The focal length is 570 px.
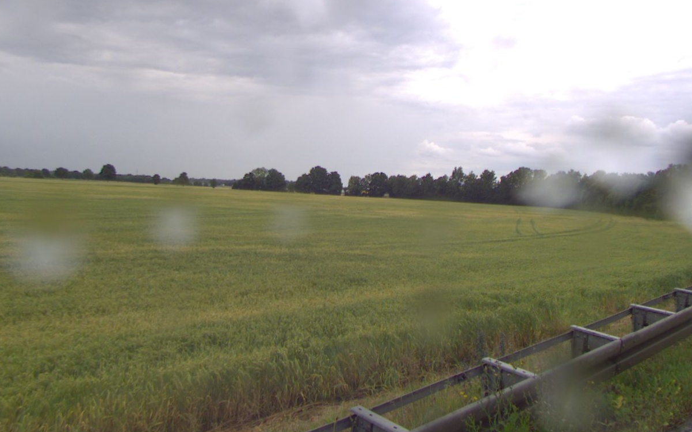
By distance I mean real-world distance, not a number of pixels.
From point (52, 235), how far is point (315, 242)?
1184cm

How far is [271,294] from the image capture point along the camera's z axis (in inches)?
523

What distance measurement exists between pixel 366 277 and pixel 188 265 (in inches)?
215

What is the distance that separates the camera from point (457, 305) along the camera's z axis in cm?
1155

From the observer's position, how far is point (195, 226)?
3528 centimetres

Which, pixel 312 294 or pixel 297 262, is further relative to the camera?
pixel 297 262

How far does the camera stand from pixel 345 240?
29.7 m

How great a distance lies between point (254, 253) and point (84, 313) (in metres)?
11.0

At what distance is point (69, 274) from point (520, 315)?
10827 millimetres

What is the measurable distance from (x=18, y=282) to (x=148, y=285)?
2810 millimetres

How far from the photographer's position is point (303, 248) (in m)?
24.9

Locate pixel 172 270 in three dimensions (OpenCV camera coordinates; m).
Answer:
(-4.92, 1.48, 15.94)

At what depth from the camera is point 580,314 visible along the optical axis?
12.5 metres

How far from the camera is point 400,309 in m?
11.2

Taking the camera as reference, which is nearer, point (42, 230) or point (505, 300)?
point (505, 300)

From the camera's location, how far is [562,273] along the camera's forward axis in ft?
65.0

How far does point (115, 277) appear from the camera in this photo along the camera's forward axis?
45.4 ft

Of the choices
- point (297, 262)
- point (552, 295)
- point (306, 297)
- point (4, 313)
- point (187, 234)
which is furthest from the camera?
point (187, 234)

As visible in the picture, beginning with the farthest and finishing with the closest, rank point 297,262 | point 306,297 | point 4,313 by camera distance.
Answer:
point 297,262 → point 306,297 → point 4,313

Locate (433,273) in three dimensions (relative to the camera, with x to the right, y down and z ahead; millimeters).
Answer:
(2800, 1763, 18538)

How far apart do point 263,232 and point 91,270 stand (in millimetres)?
18897

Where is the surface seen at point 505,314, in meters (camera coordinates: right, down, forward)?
(3.02, 1.81, 11.05)

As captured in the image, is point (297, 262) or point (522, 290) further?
point (297, 262)
